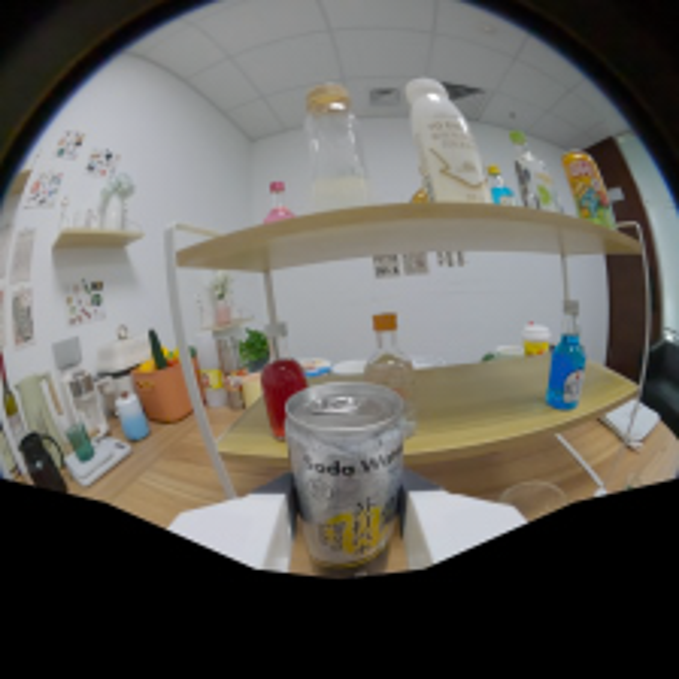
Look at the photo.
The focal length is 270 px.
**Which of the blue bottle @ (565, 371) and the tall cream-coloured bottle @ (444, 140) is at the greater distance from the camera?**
the blue bottle

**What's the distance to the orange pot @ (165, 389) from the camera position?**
55.9 centimeters

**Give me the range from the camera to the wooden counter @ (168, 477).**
35.7 centimeters

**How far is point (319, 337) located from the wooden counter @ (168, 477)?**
176.4 centimeters

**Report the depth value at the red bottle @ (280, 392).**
19.9 centimeters

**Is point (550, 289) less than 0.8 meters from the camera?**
no

